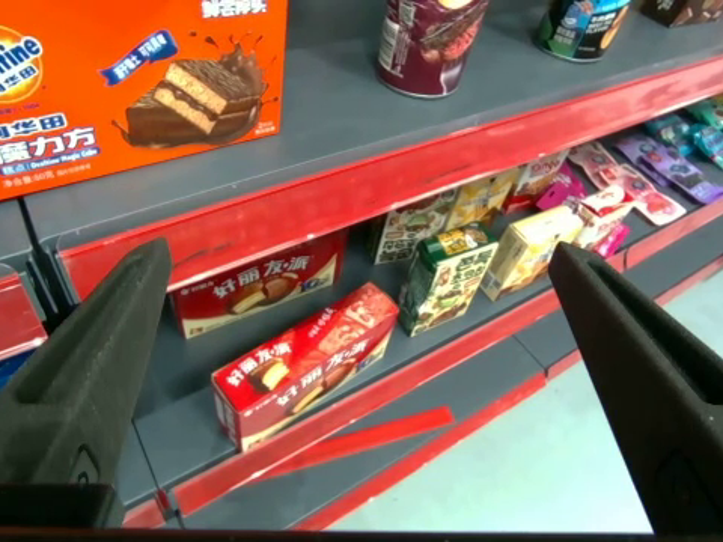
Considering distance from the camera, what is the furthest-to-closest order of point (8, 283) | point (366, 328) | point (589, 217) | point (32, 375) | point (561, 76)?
point (589, 217) → point (366, 328) → point (561, 76) → point (8, 283) → point (32, 375)

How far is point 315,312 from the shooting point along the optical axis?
2.401 feet

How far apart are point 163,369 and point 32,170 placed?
17.67 inches

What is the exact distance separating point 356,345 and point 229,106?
0.378 meters

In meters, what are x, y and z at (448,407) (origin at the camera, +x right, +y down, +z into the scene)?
(0.182, 0.291, 1.060)

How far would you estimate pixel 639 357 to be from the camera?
0.303 feet

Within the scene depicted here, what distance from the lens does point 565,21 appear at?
0.430 m

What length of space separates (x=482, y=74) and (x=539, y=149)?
77mm

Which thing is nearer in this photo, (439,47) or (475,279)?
(439,47)

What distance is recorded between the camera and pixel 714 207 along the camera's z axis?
99.8 centimetres

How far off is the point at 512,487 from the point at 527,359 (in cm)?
34.0

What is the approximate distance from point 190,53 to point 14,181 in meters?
0.111

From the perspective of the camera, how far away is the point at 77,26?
0.208 meters

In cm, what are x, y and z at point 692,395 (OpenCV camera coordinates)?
(5.2, 2.0, 8.1)

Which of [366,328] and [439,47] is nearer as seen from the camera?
[439,47]

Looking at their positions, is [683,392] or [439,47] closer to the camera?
[683,392]

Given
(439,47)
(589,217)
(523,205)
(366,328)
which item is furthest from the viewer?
(523,205)

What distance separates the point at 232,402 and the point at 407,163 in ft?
1.062

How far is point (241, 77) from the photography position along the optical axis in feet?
0.888

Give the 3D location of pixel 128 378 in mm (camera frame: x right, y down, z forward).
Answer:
(-46, 21, 95)

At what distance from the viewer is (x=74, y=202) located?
0.249 metres

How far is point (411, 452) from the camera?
3.265 feet

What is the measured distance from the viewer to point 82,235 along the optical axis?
23.9cm
